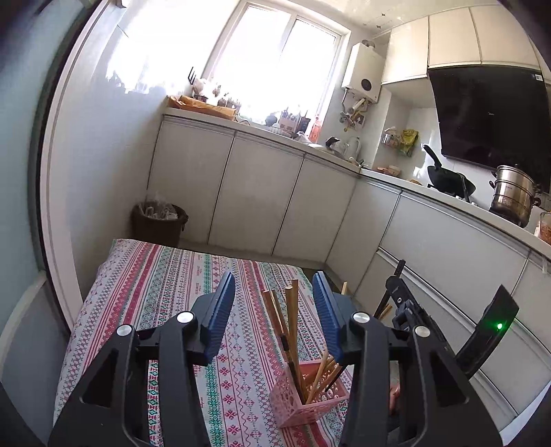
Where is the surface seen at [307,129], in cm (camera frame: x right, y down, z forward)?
(26.2, -79.7, 162.6)

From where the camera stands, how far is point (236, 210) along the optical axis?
45.72 inches

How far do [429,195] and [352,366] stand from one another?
30.43 inches

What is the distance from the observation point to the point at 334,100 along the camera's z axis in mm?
1561

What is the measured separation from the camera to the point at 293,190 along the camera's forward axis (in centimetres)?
120.4

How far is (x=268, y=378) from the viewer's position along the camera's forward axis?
1.003 feet

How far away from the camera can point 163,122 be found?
875mm

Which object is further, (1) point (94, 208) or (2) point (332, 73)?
(2) point (332, 73)

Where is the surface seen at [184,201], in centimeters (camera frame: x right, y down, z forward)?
(-48.8, -12.9, 106.0)

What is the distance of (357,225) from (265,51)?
164.9 cm

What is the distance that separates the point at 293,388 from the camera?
0.676ft

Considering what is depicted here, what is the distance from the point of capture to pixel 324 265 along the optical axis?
1.469 m

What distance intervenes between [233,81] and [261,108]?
1.124 ft

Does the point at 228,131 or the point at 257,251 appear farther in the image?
the point at 257,251

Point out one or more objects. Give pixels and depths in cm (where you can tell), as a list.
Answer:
- wok [447, 178]: 81.3 cm
- patterned tablecloth [165, 286]: 43.2 cm
- pot [512, 198]
- dark waste bin [158, 220]: 80.2 cm
- pink lattice basket [310, 402]

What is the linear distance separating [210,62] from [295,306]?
6.137 ft

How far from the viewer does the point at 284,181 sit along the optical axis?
1171 mm

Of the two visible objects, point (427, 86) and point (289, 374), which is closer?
point (289, 374)
